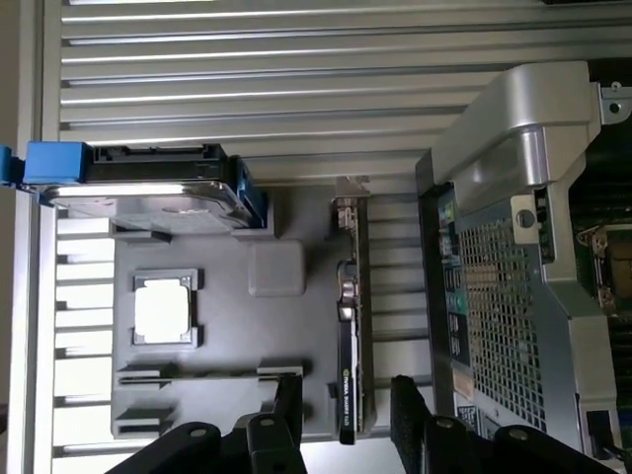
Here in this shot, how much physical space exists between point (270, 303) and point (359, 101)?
199 millimetres

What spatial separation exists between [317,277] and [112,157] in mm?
190

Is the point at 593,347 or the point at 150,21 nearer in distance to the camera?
the point at 593,347

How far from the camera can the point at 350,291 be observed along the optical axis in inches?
10.25

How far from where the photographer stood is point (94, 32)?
361mm

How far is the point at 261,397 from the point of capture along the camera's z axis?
0.32 m

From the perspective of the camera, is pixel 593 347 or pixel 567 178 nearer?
pixel 593 347

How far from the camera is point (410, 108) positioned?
0.35 m

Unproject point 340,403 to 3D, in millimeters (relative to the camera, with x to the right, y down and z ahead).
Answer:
(16, 106, 254)

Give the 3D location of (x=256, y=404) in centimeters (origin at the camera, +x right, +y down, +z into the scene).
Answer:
(-4.8, 13.3, 31.6)

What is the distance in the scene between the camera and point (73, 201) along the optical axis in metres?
0.20

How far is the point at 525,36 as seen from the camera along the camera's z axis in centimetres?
36.4

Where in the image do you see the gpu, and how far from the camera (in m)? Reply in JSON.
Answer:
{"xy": [351, 297], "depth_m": 0.259}

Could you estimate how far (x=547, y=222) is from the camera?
0.19 m

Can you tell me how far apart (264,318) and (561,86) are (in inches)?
10.09

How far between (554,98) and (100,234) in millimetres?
345

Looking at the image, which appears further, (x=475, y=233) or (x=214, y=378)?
(x=214, y=378)

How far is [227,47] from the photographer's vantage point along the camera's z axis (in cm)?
36.0
